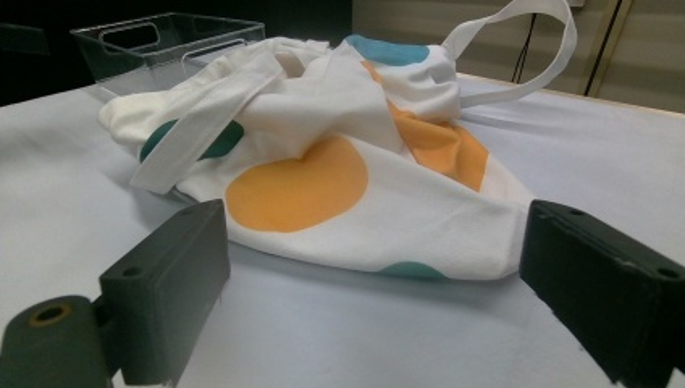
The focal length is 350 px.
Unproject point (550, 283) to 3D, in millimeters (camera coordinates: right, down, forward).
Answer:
(49, 21, 83)

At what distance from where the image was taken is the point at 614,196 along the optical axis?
246mm

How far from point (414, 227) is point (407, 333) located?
0.057m

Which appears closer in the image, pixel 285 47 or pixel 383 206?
pixel 383 206

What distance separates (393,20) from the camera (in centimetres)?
150.5

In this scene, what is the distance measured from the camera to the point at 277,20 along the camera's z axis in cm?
96.3

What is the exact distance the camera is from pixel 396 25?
151.0cm

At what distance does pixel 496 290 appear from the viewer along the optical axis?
0.188m

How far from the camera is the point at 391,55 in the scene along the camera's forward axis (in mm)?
324

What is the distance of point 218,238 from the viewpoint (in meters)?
0.087

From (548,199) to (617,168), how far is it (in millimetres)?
75

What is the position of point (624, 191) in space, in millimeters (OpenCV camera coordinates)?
(202, -1, 249)

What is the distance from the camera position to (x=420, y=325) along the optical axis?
174 millimetres

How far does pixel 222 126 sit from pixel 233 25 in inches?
13.03

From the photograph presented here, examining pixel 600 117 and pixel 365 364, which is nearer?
pixel 365 364

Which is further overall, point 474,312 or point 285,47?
point 285,47

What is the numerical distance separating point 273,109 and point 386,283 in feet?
0.425

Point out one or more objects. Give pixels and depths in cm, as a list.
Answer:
- bag [323,180]: 22.5 cm
